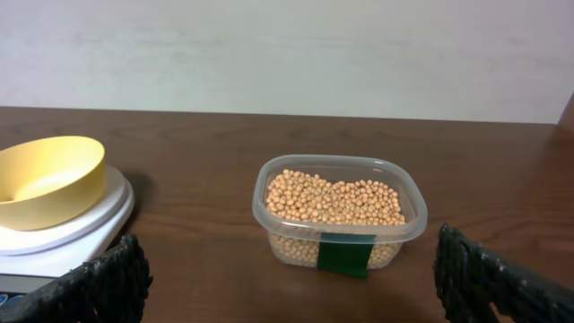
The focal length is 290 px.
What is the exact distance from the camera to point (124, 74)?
0.586 metres

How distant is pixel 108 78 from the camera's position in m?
0.591

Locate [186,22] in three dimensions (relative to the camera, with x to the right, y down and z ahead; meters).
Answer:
(-0.180, -0.252, 0.533)

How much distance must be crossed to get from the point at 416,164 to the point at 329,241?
0.294 m

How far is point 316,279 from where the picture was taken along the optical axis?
0.935 feet

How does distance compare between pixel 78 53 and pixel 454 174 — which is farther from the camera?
pixel 78 53

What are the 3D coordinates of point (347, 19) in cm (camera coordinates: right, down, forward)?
(11.5, -25.4, 52.4)

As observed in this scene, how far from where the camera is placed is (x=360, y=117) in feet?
2.046

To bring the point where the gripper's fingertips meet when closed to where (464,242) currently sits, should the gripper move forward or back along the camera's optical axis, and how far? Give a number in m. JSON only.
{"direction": "back", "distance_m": 0.017}

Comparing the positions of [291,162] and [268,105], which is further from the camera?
[268,105]

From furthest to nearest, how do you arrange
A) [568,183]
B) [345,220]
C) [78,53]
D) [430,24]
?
[78,53] → [430,24] → [568,183] → [345,220]

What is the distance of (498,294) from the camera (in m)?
0.064

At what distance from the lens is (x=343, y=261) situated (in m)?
0.277

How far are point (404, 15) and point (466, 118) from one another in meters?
0.266

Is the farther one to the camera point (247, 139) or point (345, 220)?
point (247, 139)

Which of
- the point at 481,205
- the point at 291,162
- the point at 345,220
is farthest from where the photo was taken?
the point at 481,205

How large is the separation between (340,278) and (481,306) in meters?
0.234

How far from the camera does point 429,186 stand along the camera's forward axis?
42.1 cm

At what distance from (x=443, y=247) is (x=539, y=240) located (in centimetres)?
35.8

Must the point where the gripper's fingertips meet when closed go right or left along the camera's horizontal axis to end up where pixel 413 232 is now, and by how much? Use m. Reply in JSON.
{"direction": "right", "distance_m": 0.110}

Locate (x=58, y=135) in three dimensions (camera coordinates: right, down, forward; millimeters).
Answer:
(-412, -45, 526)

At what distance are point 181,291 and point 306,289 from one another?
0.117 meters

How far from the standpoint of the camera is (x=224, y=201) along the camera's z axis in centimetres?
38.1

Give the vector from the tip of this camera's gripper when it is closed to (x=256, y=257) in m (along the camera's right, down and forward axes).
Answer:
(-0.029, 0.068, 0.211)

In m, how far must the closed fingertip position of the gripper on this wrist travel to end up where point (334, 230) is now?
0.157

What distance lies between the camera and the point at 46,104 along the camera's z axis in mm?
624

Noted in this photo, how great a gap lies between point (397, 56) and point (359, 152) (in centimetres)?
21.5
